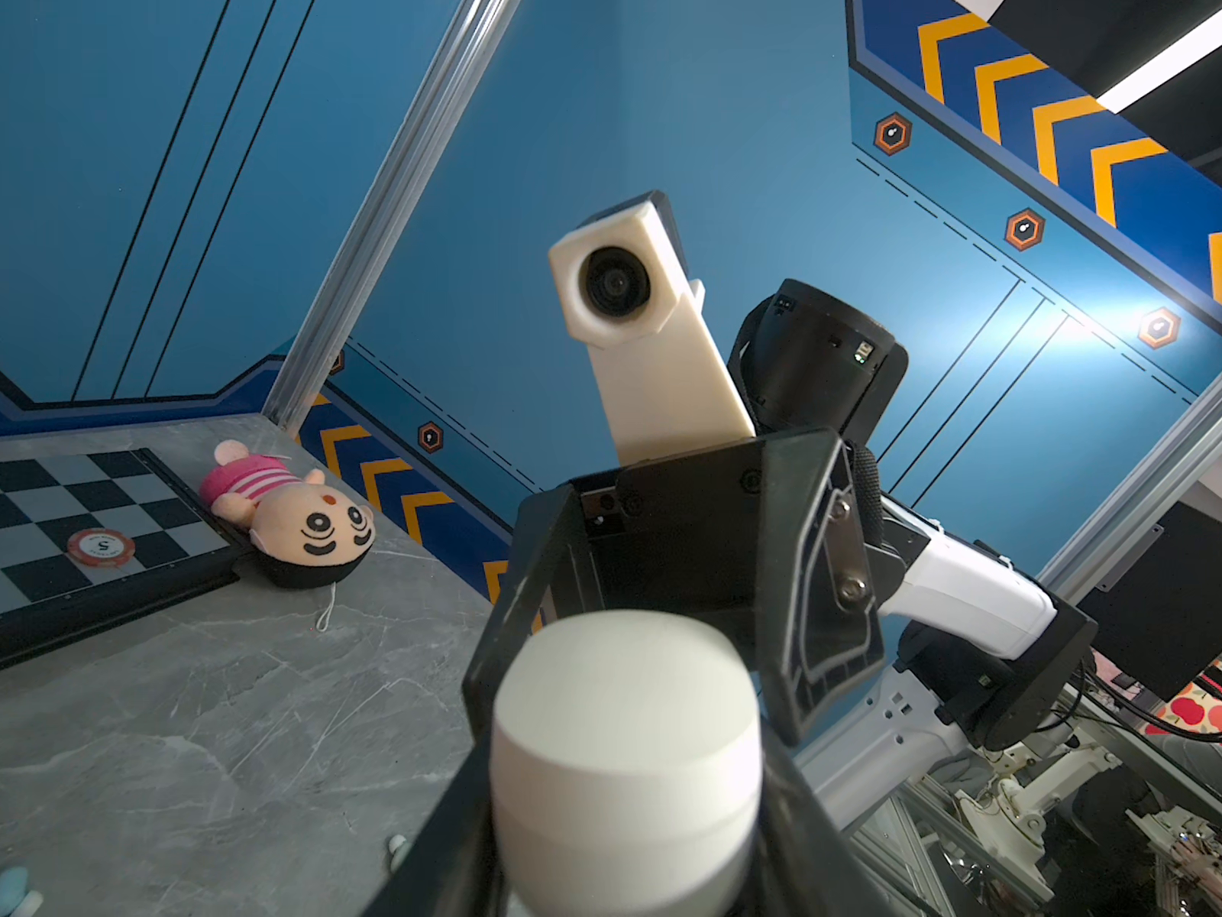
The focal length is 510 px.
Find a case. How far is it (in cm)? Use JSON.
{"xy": [627, 754], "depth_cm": 6.6}
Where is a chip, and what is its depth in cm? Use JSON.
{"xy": [100, 548], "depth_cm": 41.4}
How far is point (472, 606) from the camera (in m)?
0.707
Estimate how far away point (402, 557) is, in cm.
69.8
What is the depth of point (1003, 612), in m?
0.342
